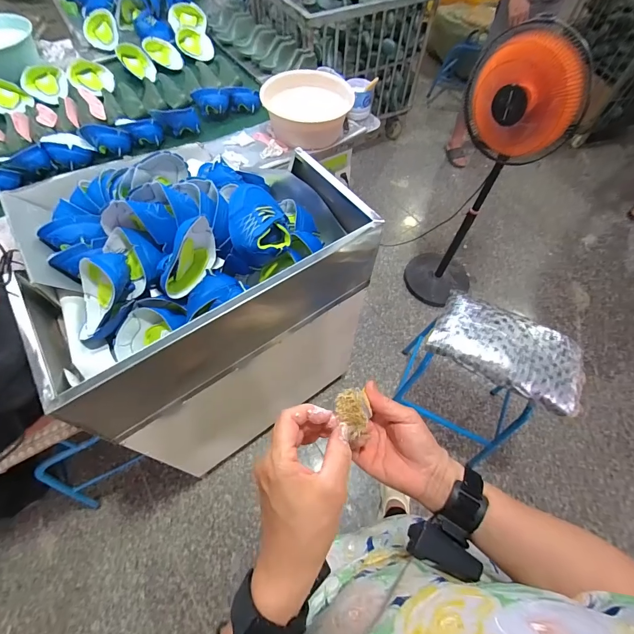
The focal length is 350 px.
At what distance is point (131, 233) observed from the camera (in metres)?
0.739

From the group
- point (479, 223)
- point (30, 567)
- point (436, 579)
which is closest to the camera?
point (436, 579)

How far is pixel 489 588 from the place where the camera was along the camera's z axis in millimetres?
264

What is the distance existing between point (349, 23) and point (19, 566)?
2693 mm

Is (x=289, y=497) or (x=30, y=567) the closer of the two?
(x=289, y=497)

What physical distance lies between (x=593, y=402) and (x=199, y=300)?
166.1 cm

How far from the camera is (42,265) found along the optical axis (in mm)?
779

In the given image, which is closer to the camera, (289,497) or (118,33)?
(289,497)

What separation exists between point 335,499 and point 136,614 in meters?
1.332

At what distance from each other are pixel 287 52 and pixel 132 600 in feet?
7.252

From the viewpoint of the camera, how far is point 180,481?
1326 millimetres

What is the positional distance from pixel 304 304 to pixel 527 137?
2.805 feet

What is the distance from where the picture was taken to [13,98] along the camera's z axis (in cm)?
135.3

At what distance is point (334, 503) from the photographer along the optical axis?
273mm

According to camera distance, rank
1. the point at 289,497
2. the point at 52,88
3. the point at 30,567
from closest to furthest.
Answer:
the point at 289,497
the point at 30,567
the point at 52,88

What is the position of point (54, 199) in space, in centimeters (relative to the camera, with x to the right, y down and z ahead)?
(-72.0, -32.2, 95.1)

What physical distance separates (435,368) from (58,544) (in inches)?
63.90

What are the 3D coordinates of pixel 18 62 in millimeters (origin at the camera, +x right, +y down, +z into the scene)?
(-1287, -1097, 1496)

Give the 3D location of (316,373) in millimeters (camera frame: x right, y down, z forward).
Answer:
(-3, 242, 1471)

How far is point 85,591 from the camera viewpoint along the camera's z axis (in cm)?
116.6

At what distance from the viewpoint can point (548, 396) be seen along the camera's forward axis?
882 millimetres

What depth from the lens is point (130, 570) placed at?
1.193 meters

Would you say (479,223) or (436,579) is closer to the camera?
(436,579)
